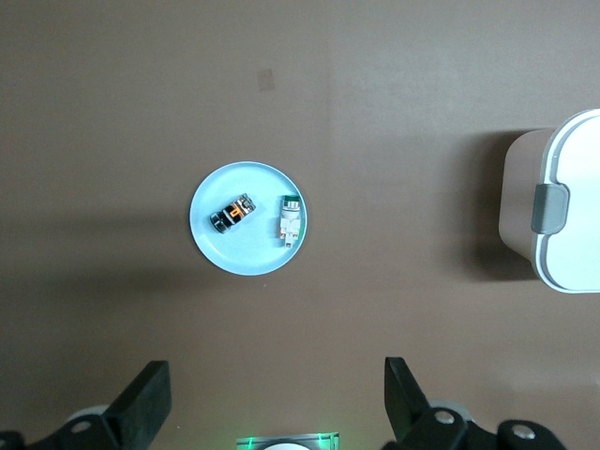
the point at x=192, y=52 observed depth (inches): 21.1
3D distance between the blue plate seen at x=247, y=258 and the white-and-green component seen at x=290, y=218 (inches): 4.2
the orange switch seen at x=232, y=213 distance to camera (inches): 22.0
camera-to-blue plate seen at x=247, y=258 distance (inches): 24.0
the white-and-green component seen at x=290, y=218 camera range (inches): 22.3
